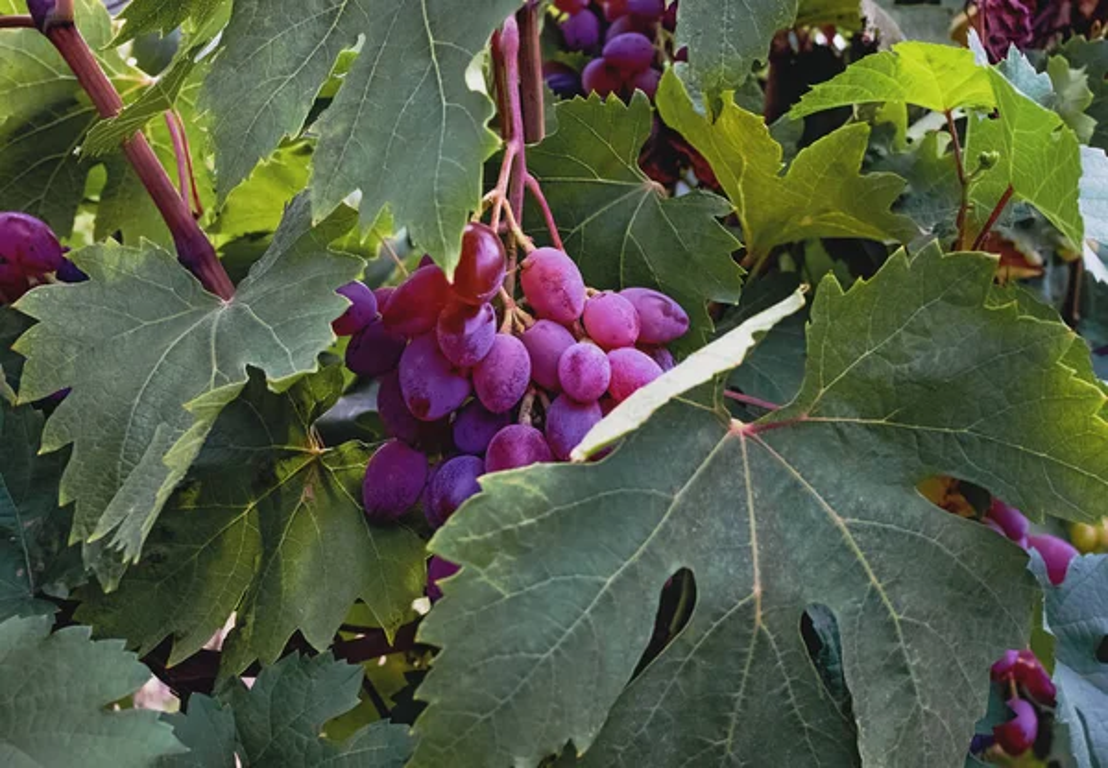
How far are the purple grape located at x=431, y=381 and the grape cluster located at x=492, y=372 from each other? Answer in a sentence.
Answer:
The vector from the purple grape located at x=431, y=381 to the grape cluster located at x=492, y=372 has a length of 0.018 m.
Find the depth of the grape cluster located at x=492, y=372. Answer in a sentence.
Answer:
From the viewpoint of this photo, the grape cluster located at x=492, y=372 is 0.469 m away.
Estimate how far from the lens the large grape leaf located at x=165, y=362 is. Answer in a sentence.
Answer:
The large grape leaf located at x=165, y=362 appears at a camera distance of 0.488 m.
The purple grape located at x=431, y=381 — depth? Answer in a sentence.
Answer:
The camera depth at the purple grape located at x=431, y=381 is 0.473 m.
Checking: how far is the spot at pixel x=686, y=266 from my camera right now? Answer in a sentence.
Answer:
The spot at pixel x=686, y=266 lies at roughly 0.538 m from the camera.
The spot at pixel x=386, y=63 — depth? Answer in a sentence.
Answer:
The spot at pixel x=386, y=63 is at a depth of 0.476 m.
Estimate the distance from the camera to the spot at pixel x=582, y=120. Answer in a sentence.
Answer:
The distance between the lens and the spot at pixel x=582, y=120 is 0.541 m.
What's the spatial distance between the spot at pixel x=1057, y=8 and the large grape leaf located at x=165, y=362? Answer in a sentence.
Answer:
A straight line from the spot at pixel x=1057, y=8 to the large grape leaf located at x=165, y=362 would be 0.387 m long.
